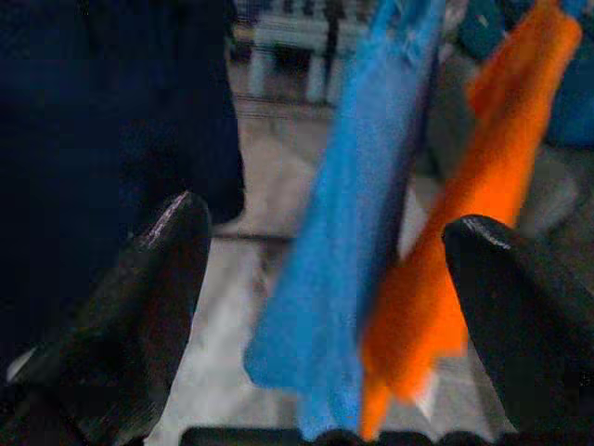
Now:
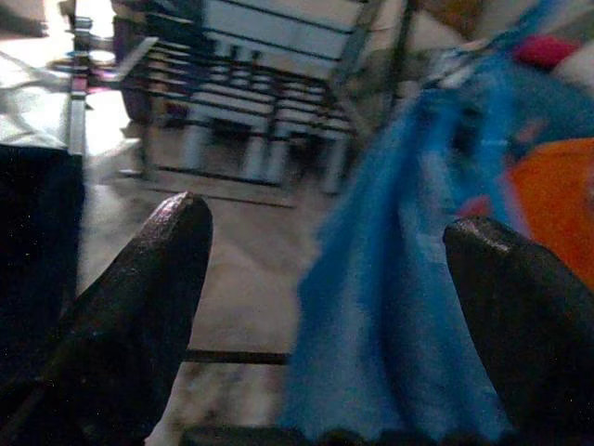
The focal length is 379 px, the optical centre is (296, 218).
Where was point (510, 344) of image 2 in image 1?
on the gripper
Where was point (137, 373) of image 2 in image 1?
on the gripper
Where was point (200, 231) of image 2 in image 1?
on the gripper
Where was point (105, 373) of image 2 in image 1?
on the gripper
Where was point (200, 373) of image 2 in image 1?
[272, 254]
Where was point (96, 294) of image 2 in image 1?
on the gripper
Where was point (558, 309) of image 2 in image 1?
on the gripper
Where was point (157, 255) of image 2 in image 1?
on the gripper
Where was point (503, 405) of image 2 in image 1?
on the gripper
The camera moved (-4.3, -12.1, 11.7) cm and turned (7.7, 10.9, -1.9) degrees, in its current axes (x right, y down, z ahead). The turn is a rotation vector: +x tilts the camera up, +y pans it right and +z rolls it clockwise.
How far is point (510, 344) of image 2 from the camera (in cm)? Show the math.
In image 1: it moves with the camera, so can't triangulate
Estimated depth ≈ 7.5 cm
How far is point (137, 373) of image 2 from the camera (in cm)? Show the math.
In image 1: it moves with the camera, so can't triangulate
Estimated depth ≈ 6.3 cm
